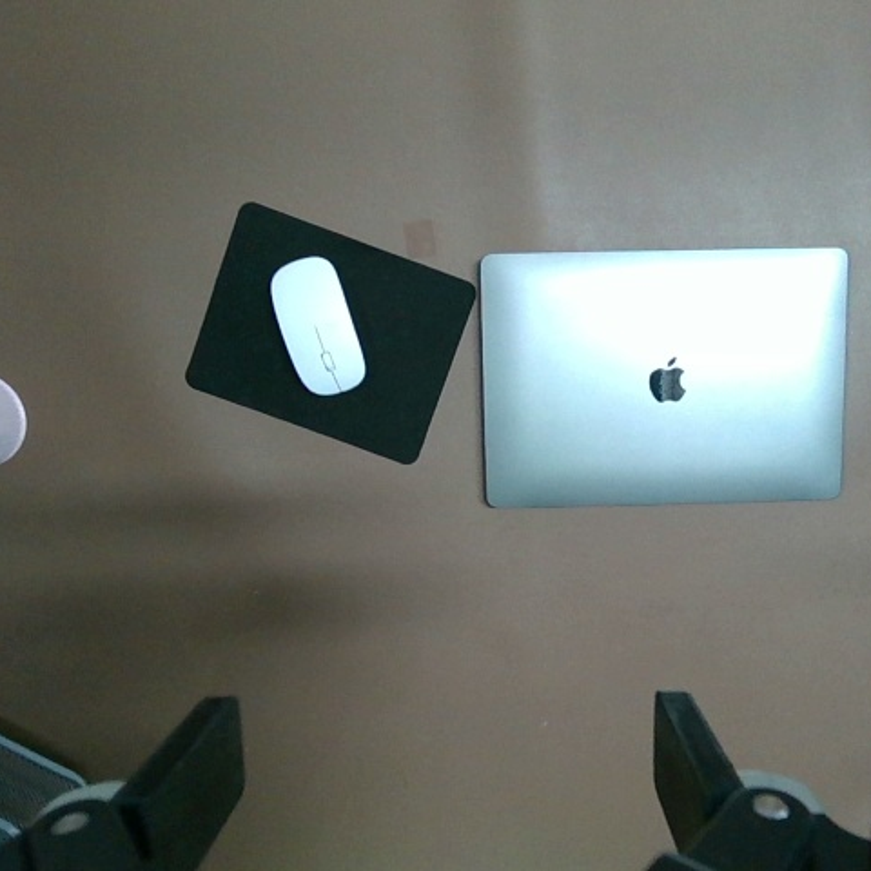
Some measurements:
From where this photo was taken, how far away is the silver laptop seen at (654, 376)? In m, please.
0.586 m or so.
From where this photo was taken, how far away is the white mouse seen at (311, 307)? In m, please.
0.564 m or so.
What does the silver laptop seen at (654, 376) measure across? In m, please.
Looks like 0.207 m.
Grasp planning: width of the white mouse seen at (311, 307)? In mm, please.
55 mm wide.
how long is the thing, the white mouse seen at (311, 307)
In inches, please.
close to 4.3 in
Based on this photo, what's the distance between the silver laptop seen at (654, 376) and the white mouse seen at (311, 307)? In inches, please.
Estimated: 11.3 in.
